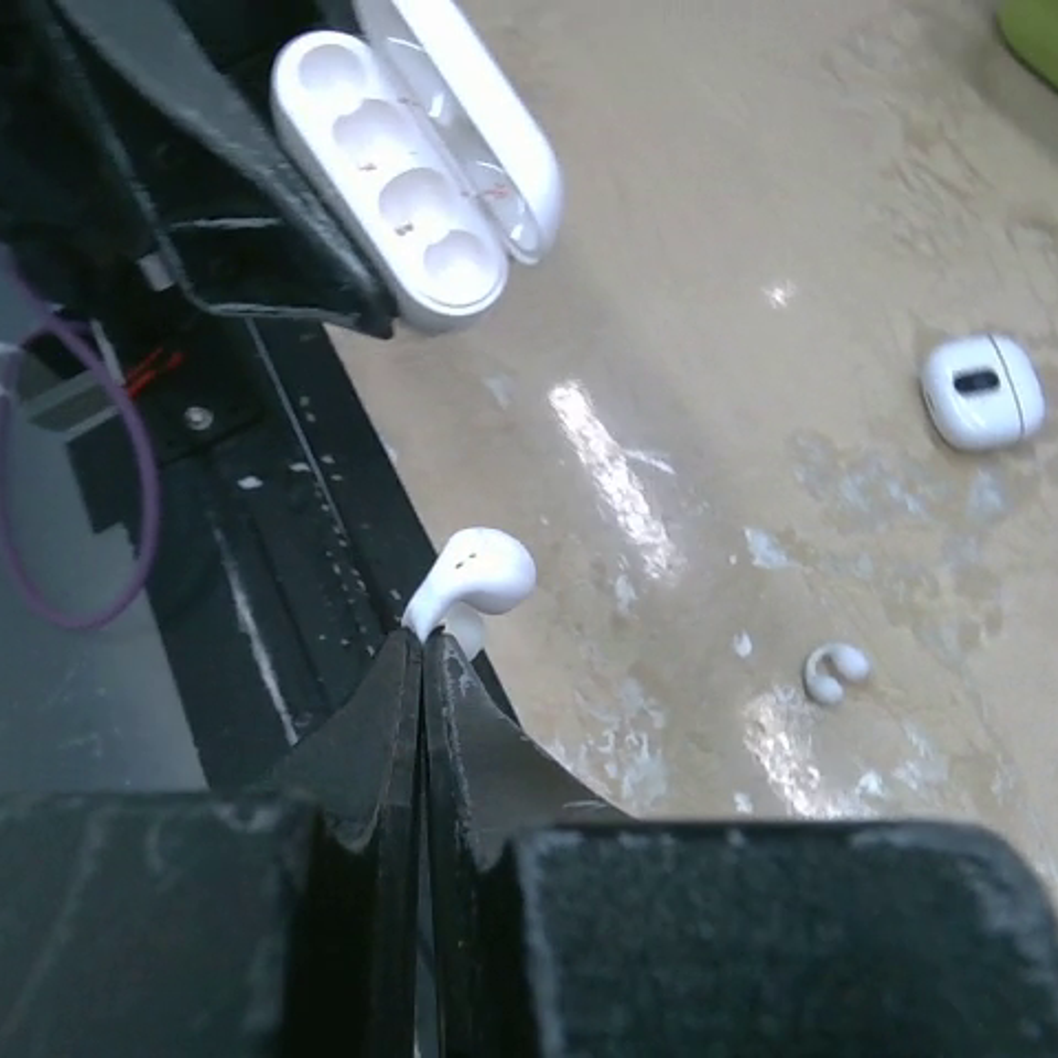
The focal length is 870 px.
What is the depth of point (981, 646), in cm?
37.5
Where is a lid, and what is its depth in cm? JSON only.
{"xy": [505, 155], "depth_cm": 16.0}
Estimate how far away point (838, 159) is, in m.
0.470
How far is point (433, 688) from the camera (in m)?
0.113
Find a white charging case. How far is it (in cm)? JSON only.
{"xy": [406, 126], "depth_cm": 17.3}
